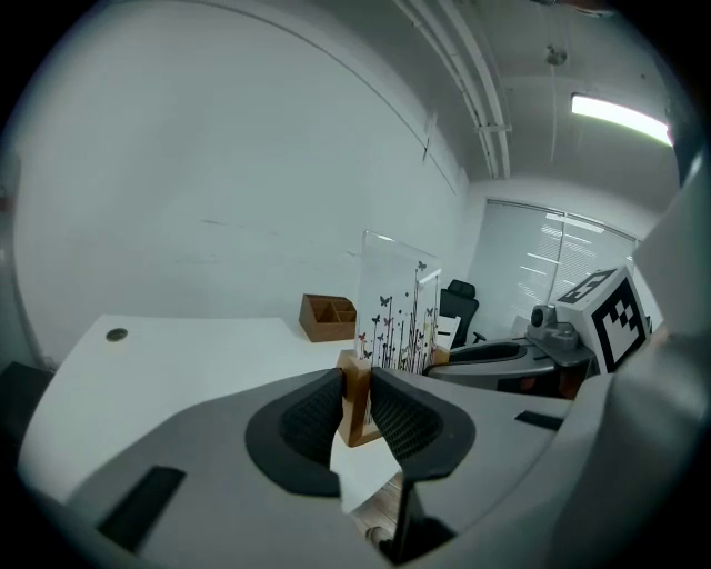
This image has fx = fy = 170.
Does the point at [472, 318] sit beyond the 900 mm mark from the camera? yes
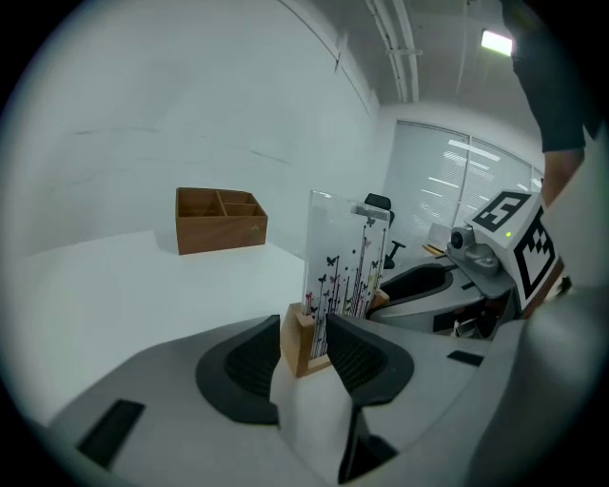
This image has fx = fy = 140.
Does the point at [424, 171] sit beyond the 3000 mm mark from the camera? no
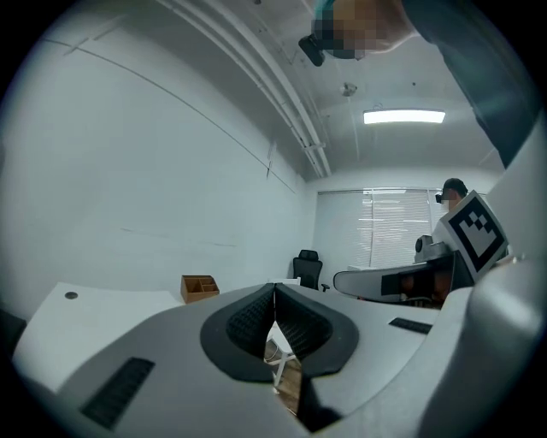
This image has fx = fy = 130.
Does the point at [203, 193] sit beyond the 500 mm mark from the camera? yes
